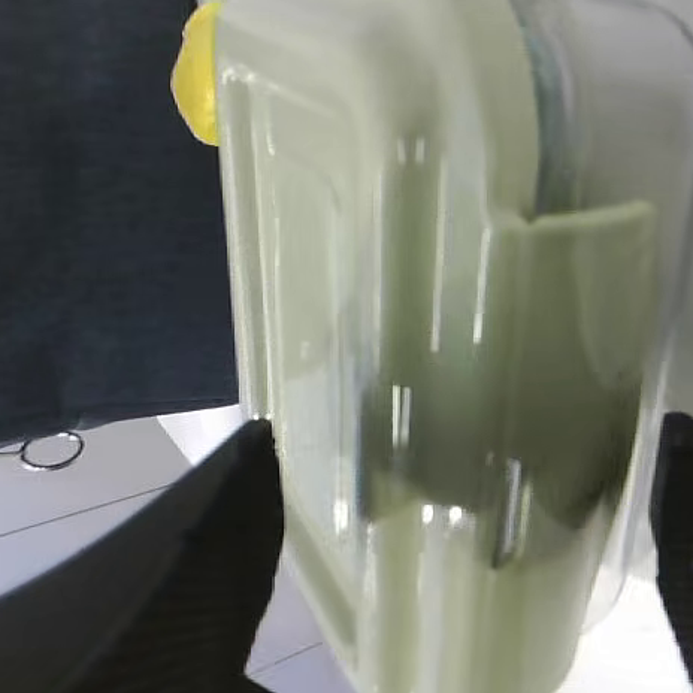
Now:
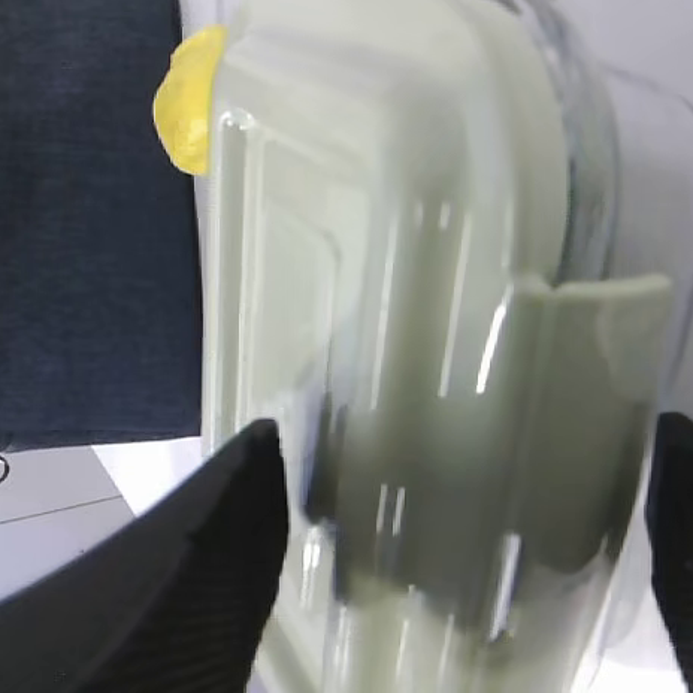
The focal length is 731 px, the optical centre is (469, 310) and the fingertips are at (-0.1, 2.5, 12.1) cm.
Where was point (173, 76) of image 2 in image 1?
[186, 51]
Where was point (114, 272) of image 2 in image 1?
[155, 250]
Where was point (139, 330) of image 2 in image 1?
[184, 304]
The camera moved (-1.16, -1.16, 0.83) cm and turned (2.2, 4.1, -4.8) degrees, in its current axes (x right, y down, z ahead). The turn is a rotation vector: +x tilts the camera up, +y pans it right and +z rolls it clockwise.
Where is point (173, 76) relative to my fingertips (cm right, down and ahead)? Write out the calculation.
Same point in image 1: (186, 51)
Lens distortion: small
With the camera's turn undone = (186, 51) rotated by (-2.2, -4.1, 4.8) degrees = (151, 50)
Parallax in y = 50 − 76 = -26 px
Pixels from centre = 50 − 310 = -260 px
Depth = (focal length × move down − pixels from centre × move ahead) / parallax = (731 × (-1.16) − (-260) × 0.83) / (-26) = (-847.96 − (-215.8)) / (-26) = -632.16 / (-26) = 24.3 cm
Right of the camera ≈ -9.7 cm
Down from the camera ≈ -7.7 cm
Offset = (right, down, depth) − fingertips = (-9.7, -7.7, 24.3) − (-0.1, 2.5, 12.1) = (-9.6, -10.2, 12.2) cm
Would closing now pinch that exact spot? no
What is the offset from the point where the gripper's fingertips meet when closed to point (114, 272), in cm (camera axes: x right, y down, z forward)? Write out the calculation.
Same point in image 1: (155, 250)
Lens distortion: small
With the camera's turn undone = (155, 250) rotated by (-2.2, -4.1, 4.8) degrees = (97, 248)
Parallax in y = 248 − 272 = -24 px
Pixels from centre = 248 − 310 = -62 px
Depth = (focal length × move down − pixels from centre × move ahead) / parallax = (731 × (-1.16) − (-62) × 0.83) / (-24) = (-847.96 − (-51.46)) / (-24) = -796.5 / (-24) = 33.2 cm
Right of the camera = (x − centre x) × depth / focal length = (114 − 469) × 33.2 / 731 = -16.1 cm
Down from the camera = (y − centre y) × depth / focal length = (272 − 310) × 33.2 / 731 = -1.7 cm
Offset = (right, down, depth) − fingertips = (-16.1, -1.7, 33.2) − (-0.1, 2.5, 12.1) = (-16.0, -4.2, 21.1) cm
Would closing now pinch that exact spot? no
